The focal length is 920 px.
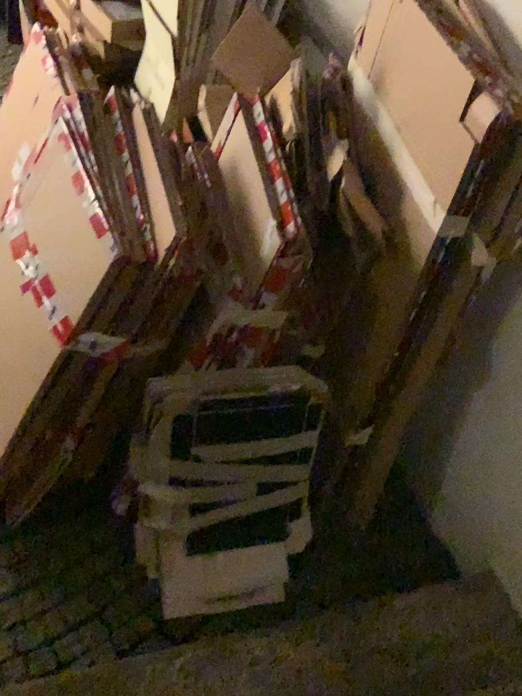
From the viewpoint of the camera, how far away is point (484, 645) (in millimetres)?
1998

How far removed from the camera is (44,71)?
8.81 ft

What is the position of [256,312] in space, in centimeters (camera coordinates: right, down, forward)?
(-1, -7, 194)

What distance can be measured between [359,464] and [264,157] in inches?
29.9

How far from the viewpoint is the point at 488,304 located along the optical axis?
1909 mm

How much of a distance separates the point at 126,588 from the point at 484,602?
83cm

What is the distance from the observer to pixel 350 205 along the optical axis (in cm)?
198

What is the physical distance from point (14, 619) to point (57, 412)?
48cm

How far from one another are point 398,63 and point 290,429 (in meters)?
0.84

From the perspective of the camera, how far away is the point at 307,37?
2.50 metres

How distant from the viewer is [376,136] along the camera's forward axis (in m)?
1.97

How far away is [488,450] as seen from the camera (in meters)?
2.01

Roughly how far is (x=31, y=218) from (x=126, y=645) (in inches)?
38.3

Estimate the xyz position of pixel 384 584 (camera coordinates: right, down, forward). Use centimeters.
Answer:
(30, 58, 224)

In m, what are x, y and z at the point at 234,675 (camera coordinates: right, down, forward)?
(-0.05, 0.66, 1.87)

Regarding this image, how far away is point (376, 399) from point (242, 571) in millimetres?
527

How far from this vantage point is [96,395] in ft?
6.82

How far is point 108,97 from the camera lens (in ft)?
7.26
